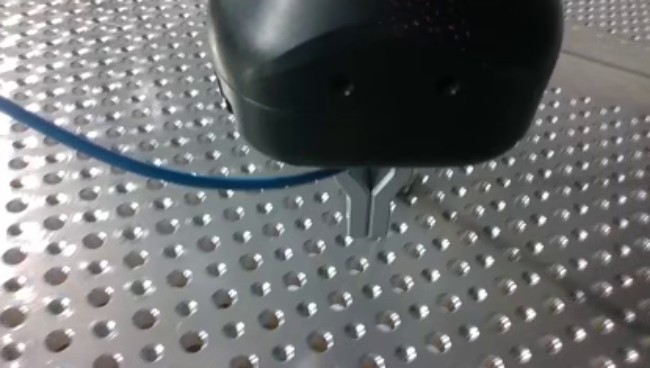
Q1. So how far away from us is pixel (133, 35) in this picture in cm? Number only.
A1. 31.9

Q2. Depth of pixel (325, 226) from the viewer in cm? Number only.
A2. 21.5

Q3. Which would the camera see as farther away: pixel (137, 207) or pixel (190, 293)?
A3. pixel (137, 207)

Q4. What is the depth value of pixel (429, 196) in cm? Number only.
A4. 23.7

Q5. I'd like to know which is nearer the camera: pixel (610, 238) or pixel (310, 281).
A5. pixel (310, 281)

